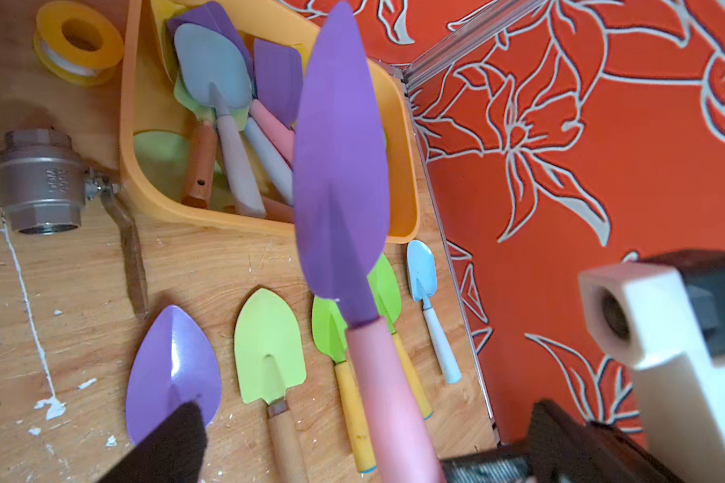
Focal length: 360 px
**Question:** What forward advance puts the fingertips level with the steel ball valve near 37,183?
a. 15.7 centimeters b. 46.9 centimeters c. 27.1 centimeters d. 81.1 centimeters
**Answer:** a

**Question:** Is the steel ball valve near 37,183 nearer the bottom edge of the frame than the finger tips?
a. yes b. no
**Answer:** b

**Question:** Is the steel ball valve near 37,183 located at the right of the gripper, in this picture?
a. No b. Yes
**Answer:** a

